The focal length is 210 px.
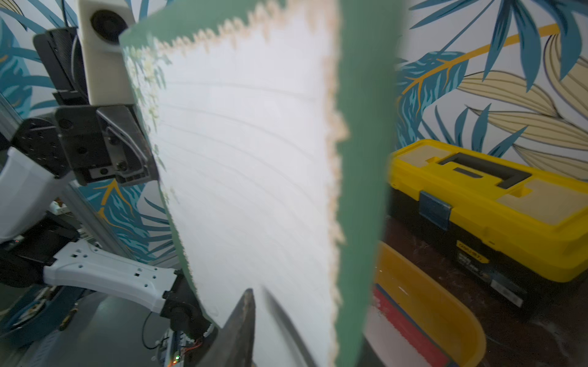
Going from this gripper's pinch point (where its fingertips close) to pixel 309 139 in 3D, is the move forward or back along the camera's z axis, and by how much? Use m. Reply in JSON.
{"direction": "back", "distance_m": 0.051}

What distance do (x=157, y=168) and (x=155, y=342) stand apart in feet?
1.78

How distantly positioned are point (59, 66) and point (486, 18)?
2.317 ft

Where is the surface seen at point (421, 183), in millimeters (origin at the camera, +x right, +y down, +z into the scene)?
(281, 6, 439)

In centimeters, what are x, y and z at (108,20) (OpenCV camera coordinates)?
(-13.3, -11.0, 15.2)

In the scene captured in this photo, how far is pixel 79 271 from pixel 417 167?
2.219ft

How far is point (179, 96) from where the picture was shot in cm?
8.2

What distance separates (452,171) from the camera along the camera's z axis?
0.42 metres

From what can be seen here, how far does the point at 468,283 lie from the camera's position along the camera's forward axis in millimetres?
412

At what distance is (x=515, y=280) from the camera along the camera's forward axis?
0.33m

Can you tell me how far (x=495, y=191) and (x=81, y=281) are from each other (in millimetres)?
722

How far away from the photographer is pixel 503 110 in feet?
1.50

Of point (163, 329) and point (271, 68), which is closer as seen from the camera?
point (271, 68)

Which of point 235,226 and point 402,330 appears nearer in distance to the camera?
point 235,226

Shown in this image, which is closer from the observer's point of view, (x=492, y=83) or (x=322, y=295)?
(x=322, y=295)

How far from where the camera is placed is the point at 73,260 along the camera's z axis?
35.2 cm

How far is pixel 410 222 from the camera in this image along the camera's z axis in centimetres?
52.2

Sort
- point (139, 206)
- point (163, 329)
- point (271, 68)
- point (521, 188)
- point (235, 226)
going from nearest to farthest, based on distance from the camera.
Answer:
point (271, 68)
point (235, 226)
point (521, 188)
point (163, 329)
point (139, 206)

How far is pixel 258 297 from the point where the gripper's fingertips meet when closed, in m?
0.02

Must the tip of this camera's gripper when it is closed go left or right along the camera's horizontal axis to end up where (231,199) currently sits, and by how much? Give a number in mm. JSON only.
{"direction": "left", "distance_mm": 23}

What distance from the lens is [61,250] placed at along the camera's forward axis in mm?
355

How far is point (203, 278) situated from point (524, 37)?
644mm

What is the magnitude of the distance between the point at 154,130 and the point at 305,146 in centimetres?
11.3

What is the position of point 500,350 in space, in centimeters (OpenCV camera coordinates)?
(33.4, 25.1, 32.6)

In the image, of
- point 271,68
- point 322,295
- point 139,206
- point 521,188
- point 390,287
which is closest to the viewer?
point 271,68

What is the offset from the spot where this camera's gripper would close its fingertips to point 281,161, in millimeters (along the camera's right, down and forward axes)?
(-2, -55, -43)

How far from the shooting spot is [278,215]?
0.06m
